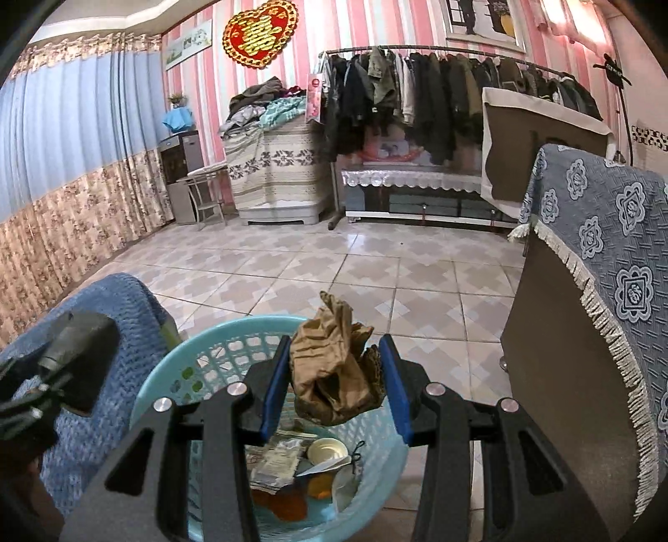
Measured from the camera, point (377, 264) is 54.7in away.
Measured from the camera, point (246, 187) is 76.3in away.
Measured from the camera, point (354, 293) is 46.3in away.
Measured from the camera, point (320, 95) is 55.7in away.
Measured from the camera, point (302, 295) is 47.1in away.
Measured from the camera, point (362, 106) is 54.8in away.
